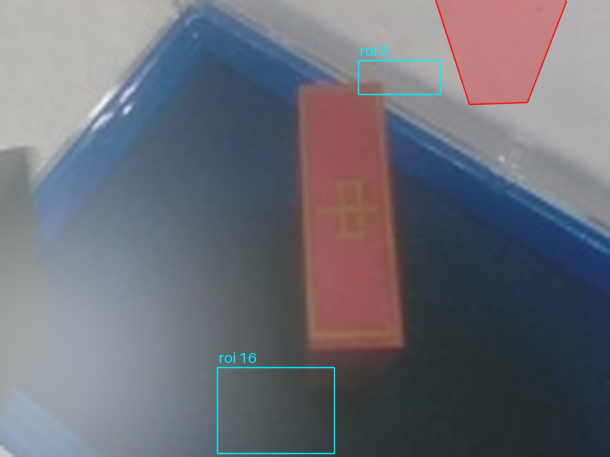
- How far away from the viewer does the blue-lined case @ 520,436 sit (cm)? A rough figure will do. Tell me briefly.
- Somewhere near 13 centimetres.
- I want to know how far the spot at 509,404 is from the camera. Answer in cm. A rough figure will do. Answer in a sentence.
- It's roughly 13 centimetres from the lens.
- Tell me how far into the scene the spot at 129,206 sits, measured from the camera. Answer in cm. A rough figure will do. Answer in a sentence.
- I'd estimate 14 centimetres.
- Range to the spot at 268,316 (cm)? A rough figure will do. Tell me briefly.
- Somewhere near 13 centimetres.
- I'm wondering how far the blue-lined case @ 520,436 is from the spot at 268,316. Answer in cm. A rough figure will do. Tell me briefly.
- Straight line: 4 centimetres.
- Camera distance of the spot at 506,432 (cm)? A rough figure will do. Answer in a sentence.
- It's 13 centimetres away.
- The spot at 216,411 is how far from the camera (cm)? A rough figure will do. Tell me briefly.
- 13 centimetres from the camera.
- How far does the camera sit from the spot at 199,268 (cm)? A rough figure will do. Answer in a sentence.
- The camera is 13 centimetres from the spot at 199,268.
